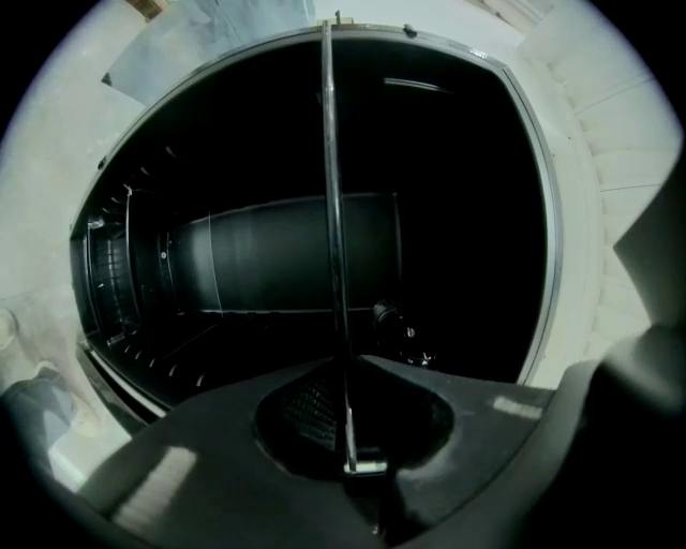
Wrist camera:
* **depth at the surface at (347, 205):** 355mm
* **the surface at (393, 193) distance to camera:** 347mm
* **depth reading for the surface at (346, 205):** 355mm
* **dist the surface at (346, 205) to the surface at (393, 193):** 115mm
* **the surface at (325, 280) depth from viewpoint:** 377mm
